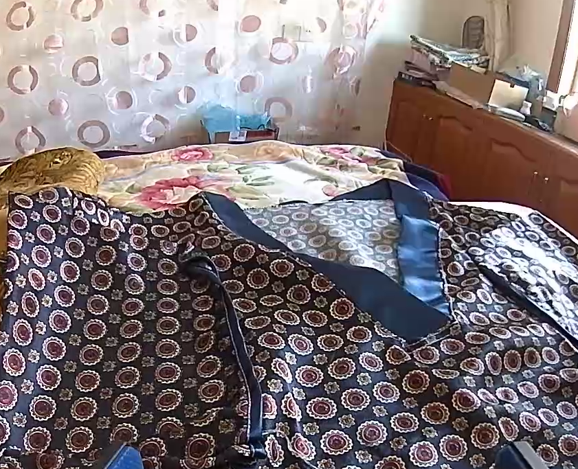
Input: So how far away from us is the surface at column 157, row 96 in this picture? I need it in metres.
Output: 1.84 m.
Input: So how far away from us is the surface at column 572, row 12 in this picture? I need it in metres.
Output: 1.41 m.
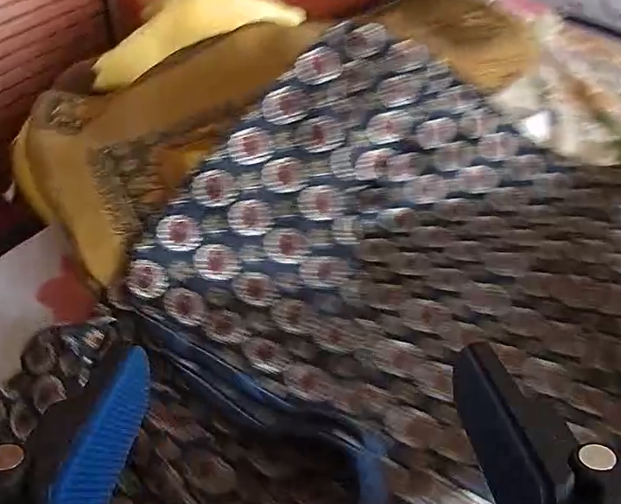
Input: So how far away from us is the surface at column 247, row 387 in this picture? I need it in metres.
Output: 0.23 m.
Input: So how far away from us is the surface at column 504, row 329 in this picture? I need it in metres.
Output: 0.25 m.
